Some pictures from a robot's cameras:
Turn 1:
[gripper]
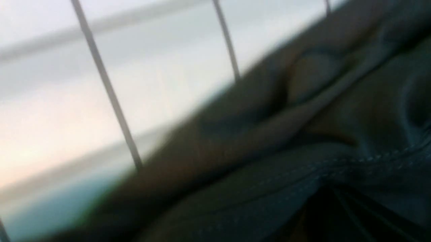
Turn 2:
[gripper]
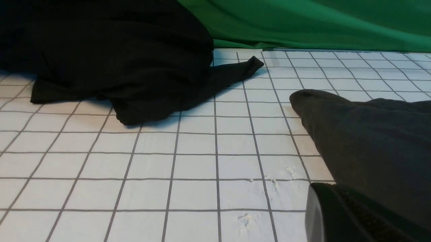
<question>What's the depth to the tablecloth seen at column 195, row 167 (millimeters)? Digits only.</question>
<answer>345</answer>
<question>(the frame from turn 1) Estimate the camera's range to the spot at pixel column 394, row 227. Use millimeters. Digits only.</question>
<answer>86</answer>
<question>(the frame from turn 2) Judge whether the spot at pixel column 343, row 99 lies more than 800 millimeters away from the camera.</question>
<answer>no</answer>
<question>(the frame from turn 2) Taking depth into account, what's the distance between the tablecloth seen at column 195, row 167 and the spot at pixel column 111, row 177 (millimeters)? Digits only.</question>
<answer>90</answer>
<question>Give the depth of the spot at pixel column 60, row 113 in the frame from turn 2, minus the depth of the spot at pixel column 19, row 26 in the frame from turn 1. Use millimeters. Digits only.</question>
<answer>291</answer>
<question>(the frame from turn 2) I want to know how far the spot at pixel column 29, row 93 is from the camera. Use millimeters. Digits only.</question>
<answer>467</answer>
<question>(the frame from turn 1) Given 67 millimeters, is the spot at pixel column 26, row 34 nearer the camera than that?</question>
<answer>no</answer>
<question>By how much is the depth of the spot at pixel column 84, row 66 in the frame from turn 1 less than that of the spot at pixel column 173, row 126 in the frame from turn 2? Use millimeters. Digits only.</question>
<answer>268</answer>
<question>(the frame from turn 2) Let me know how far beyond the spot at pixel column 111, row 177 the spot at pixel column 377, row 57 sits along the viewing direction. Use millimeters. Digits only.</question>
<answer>301</answer>
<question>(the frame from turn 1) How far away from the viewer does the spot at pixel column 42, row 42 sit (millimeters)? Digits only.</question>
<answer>138</answer>
